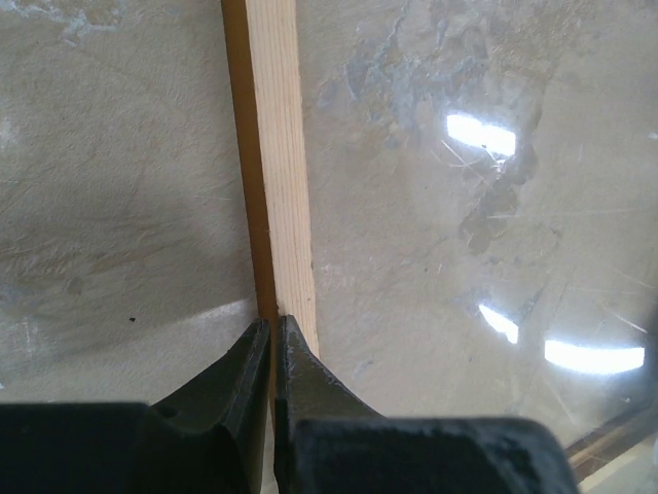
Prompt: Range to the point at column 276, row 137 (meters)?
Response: 0.139 meters.

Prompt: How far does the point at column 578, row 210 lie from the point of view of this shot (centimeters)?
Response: 25.0 centimeters.

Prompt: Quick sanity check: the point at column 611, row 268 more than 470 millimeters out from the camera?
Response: No.

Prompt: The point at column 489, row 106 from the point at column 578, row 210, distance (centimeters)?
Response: 9.5 centimeters.

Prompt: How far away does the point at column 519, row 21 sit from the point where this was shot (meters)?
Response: 0.190 meters.

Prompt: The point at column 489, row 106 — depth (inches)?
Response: 7.7 inches.

